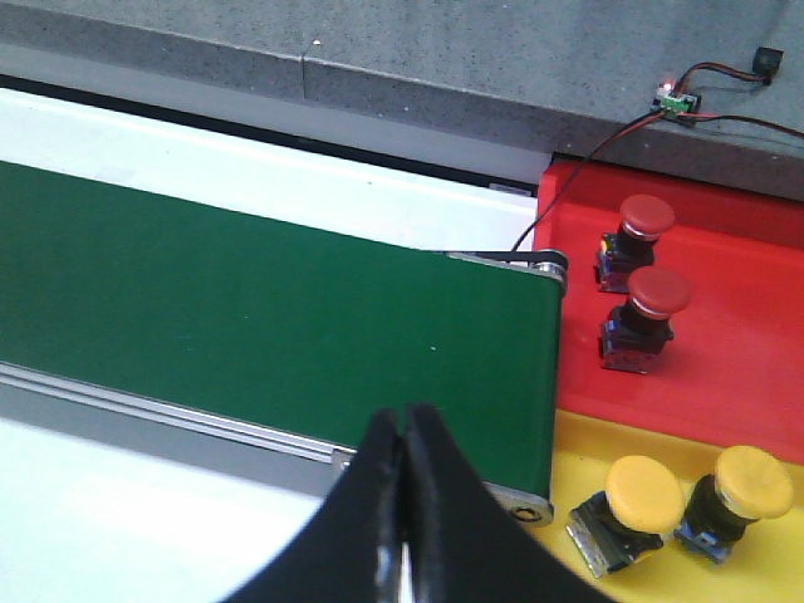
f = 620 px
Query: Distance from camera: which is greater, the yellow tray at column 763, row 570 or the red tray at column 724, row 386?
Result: The red tray.
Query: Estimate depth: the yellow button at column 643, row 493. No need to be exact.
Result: 30 cm.
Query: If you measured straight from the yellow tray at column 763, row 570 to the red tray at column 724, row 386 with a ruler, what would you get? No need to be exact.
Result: 12 cm.
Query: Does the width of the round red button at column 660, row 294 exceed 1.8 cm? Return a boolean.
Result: True
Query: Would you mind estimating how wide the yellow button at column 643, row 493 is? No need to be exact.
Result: 4 cm.
